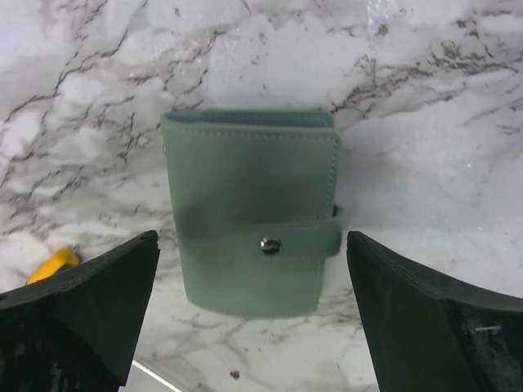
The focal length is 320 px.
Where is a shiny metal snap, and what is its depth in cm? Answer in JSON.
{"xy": [270, 243], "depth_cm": 14.4}
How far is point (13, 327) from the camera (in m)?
0.064
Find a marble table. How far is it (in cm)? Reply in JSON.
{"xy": [425, 98], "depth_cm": 12.9}
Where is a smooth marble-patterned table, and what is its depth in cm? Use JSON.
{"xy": [425, 122], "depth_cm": 13.3}
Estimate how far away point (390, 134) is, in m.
0.137
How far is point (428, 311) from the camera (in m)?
0.076
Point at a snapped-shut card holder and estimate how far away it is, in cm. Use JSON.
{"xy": [246, 180], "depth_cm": 13.5}
